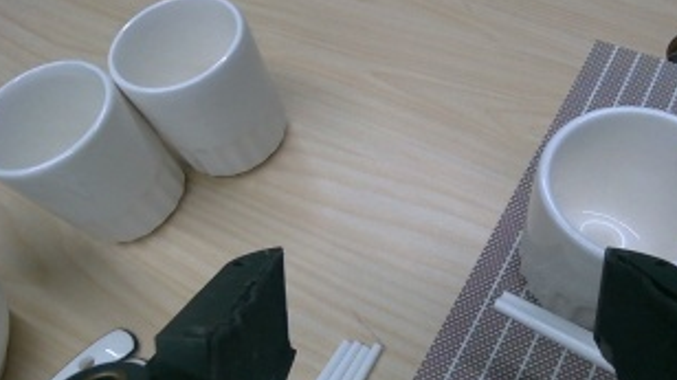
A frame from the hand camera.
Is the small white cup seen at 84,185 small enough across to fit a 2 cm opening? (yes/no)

no

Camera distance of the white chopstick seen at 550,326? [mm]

About 167 mm.

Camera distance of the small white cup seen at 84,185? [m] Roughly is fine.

0.20 m.

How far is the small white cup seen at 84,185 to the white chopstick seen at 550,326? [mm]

About 195 mm, straight-line.

